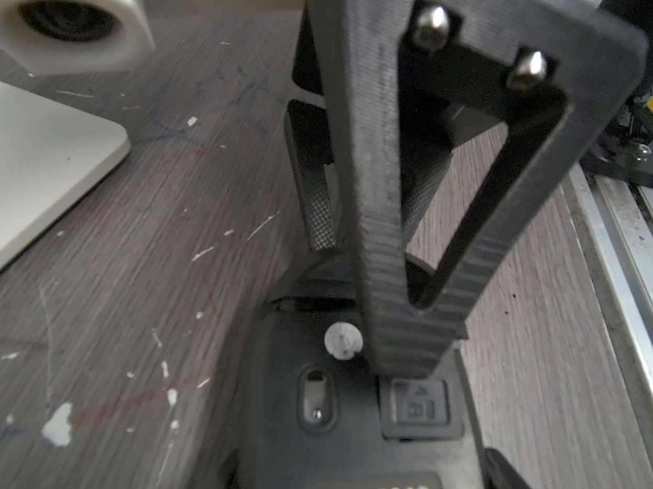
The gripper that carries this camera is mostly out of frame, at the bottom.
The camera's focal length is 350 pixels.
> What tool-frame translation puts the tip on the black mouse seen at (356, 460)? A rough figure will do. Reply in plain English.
Relative to the jaws and in their own frame, the black mouse seen at (356, 460) is 0 centimeters left, 2 centimeters up and 1 centimeter back.
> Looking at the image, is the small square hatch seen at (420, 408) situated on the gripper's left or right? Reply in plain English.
The small square hatch seen at (420, 408) is positioned to the gripper's right.
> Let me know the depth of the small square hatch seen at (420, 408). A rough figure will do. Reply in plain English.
From where the picture was taken, the small square hatch seen at (420, 408) is about 8 centimeters away.
